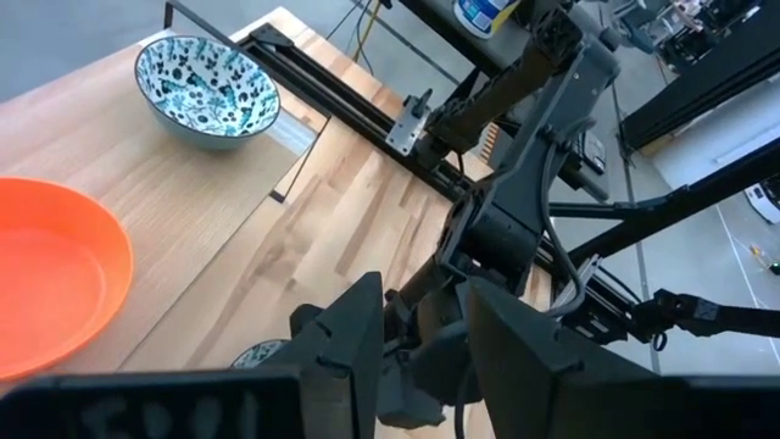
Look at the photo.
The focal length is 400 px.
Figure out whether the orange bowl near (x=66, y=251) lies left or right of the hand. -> left
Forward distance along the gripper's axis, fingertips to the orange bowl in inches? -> 5.5
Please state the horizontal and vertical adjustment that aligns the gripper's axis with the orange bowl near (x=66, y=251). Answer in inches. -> 9.0 to the left and 2.0 down
